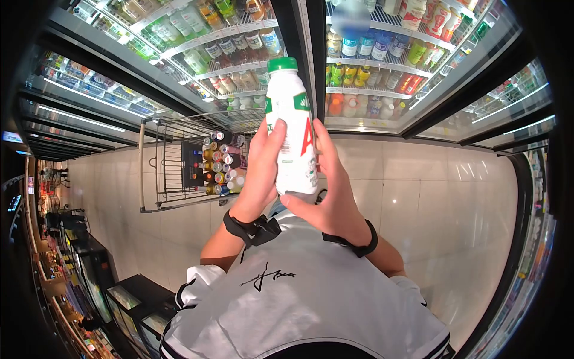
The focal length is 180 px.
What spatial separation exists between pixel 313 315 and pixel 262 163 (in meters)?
0.199

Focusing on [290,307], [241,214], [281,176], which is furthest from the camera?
[241,214]

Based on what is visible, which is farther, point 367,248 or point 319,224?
point 367,248

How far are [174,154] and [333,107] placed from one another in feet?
3.135

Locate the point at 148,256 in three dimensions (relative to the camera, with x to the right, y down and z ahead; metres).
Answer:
(-1.742, 1.080, 1.748)

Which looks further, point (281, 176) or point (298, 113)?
point (281, 176)

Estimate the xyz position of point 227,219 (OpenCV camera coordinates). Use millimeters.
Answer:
(-91, 78, 295)

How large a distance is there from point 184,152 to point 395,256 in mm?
1042

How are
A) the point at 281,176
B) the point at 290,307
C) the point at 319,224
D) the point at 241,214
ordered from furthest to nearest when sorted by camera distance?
1. the point at 241,214
2. the point at 281,176
3. the point at 319,224
4. the point at 290,307

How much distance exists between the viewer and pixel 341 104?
1026mm

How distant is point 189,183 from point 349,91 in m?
1.037

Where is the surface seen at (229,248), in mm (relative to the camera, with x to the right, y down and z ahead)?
(-99, 144, 324)

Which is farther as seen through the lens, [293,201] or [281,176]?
[281,176]

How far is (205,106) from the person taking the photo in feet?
3.347

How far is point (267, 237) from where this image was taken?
0.306 m

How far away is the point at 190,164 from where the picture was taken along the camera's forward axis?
3.119ft

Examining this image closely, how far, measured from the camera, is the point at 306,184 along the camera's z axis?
253 millimetres

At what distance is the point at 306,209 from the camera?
226 mm

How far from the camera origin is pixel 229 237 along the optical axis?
0.315m

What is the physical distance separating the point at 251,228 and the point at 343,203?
0.533 ft

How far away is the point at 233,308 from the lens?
0.185 m

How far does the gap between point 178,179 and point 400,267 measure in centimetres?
101.1

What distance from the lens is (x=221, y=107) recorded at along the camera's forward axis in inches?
46.73
